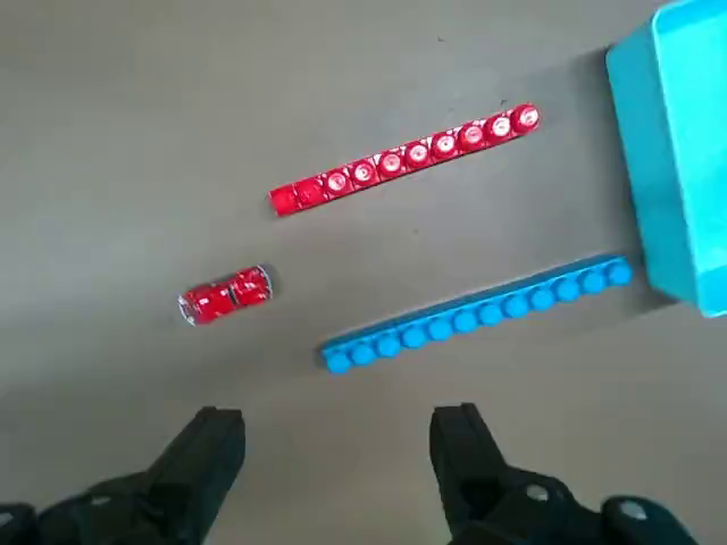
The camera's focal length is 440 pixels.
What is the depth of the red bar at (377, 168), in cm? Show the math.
True size ≈ 30.9 cm
Endpoints: (272, 204), (539, 114)
Size in pixels = sqrt((539 - 272)^2 + (204 - 114)^2) = 282 px
Depth = focal length * true size / size in pixels = 440 * 30.9 / 282 = 48.2 cm
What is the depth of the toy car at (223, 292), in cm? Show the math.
True size ≈ 3.9 cm
Endpoints: (219, 281), (231, 312)
Size in pixels = sqrt((231 - 219)^2 + (312 - 281)^2) = 33 px
Depth = focal length * true size / size in pixels = 440 * 3.9 / 33 = 52.0 cm
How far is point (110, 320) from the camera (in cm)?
55.8
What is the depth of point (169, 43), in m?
0.497
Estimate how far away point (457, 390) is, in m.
0.587
